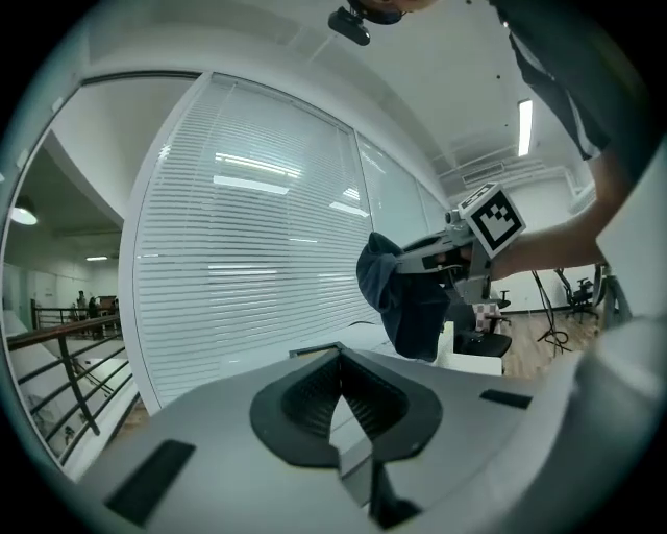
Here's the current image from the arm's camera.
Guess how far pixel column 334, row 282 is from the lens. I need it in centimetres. 73.3 cm
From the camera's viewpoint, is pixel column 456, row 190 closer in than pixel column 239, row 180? nope
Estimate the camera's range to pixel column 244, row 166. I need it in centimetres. 54.1 cm
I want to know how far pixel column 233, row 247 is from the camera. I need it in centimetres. 49.5 cm
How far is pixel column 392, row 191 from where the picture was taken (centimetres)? 123.5 cm
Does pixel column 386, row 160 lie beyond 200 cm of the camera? nope
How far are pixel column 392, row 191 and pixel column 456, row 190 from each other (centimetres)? 250.6 cm
